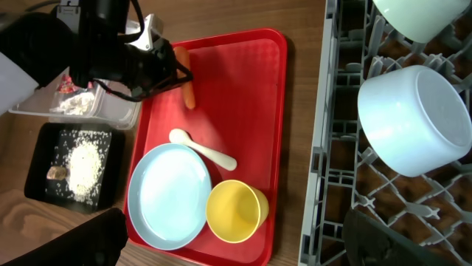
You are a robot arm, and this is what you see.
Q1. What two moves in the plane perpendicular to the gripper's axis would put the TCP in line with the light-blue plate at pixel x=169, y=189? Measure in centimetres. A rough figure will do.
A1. 12 cm to the left and 21 cm down

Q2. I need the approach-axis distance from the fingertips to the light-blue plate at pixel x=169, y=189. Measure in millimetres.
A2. 290 mm

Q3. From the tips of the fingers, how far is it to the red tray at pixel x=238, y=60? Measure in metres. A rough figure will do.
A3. 0.39 m

